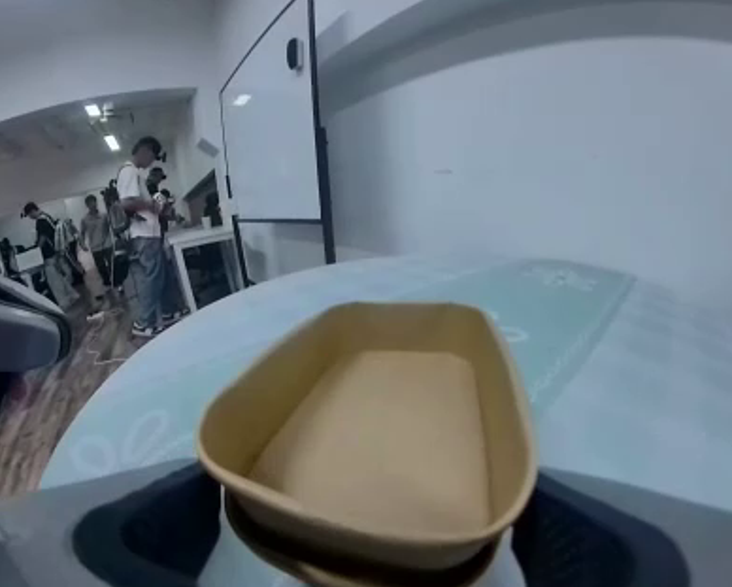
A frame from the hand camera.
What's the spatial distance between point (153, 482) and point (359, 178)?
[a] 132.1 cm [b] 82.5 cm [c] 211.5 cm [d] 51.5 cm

a

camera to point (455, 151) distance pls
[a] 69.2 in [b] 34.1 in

b

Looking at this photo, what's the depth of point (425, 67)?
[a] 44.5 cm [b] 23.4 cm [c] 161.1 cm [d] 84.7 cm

d

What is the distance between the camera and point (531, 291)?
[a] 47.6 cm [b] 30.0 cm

a

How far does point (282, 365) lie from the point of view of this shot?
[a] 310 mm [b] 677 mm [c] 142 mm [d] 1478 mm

c

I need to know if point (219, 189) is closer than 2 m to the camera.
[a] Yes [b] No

b

